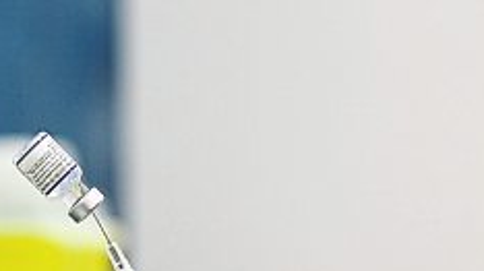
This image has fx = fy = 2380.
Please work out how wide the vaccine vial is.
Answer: 1.8 cm or so.
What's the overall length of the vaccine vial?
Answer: Best guess, 3.5 cm.
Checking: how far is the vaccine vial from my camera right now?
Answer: Close to 89.0 cm.
